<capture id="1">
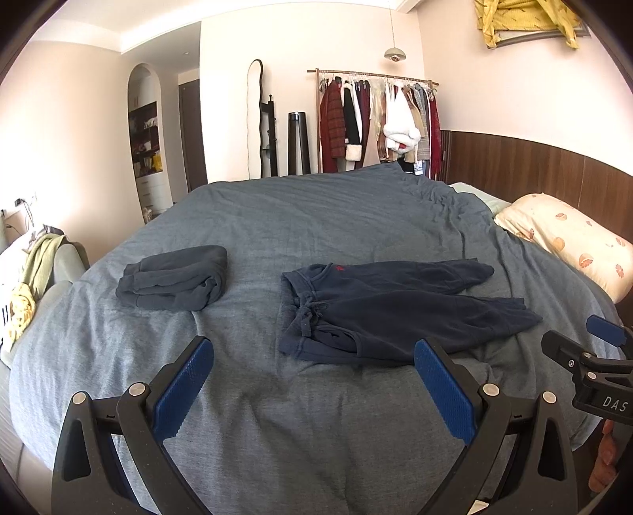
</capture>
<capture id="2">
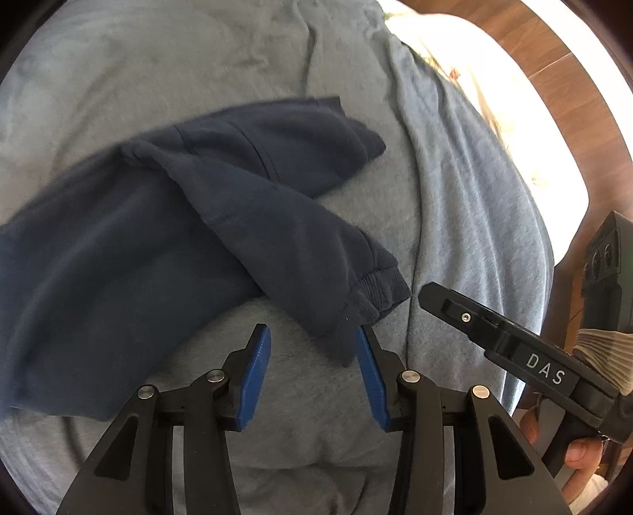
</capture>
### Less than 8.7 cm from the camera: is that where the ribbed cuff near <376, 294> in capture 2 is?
no

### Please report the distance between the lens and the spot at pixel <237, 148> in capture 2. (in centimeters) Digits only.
16.3

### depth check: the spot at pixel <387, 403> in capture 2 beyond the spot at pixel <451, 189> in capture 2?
no

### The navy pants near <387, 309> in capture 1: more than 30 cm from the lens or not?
yes

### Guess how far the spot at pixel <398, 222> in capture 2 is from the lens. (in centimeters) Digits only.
22.4

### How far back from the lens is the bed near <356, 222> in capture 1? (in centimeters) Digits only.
82.1

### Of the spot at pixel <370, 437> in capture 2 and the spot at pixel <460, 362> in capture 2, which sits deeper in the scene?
spot at pixel <460, 362> in capture 2

